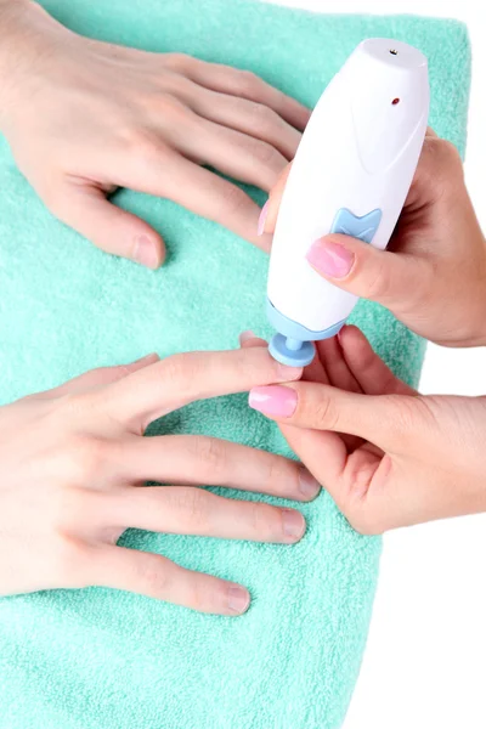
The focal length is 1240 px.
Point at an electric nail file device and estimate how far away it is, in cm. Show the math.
Position in the image: (345, 186)
Opposite edges: (280, 361), (399, 43)
Apparent size = sqrt((399 - 280)^2 + (361 - 43)^2) = 340 px
True size: about 14.5 cm
Depth = focal length * true size / apparent size = 1240 * 14.5 / 340 = 52.9 cm
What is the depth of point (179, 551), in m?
0.67
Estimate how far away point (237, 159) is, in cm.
74.2
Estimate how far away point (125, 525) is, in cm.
65.4
